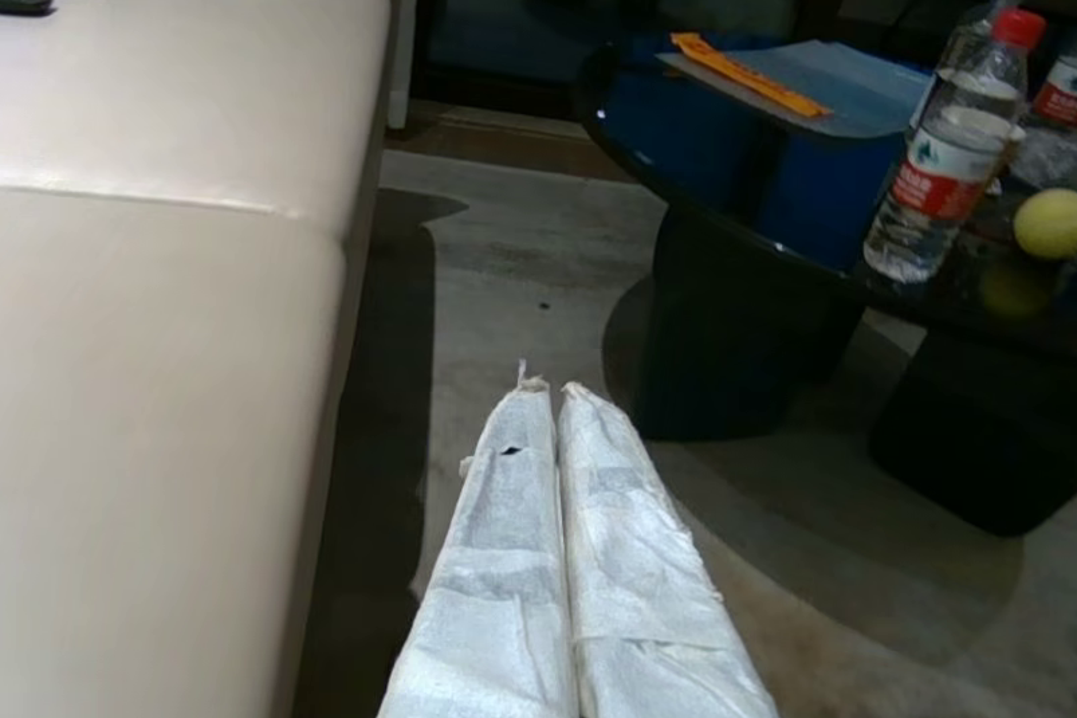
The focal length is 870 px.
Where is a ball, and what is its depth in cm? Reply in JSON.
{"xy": [1057, 223], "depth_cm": 80.8}
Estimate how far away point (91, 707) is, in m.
0.339
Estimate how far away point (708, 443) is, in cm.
127.2
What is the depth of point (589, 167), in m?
2.007
